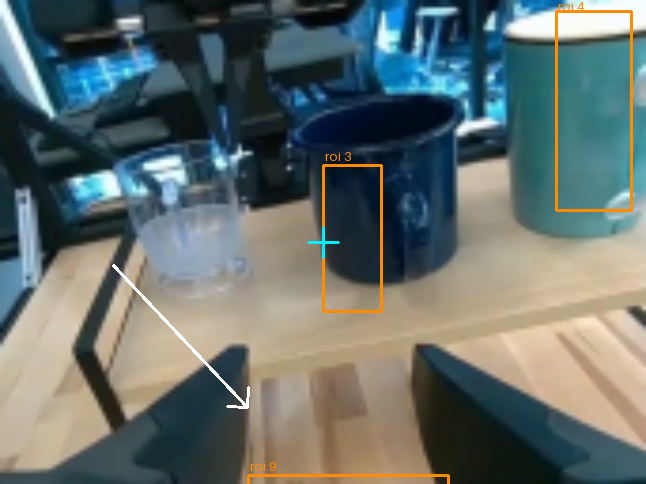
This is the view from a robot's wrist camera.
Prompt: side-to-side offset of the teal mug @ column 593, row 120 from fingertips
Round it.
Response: My estimate is 0.15 m to the right.

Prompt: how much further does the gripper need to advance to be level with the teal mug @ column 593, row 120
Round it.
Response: 0.19 m in the pointing direction.

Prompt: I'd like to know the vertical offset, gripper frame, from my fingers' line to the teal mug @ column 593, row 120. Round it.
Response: 0.04 m up relative to the gripper axis.

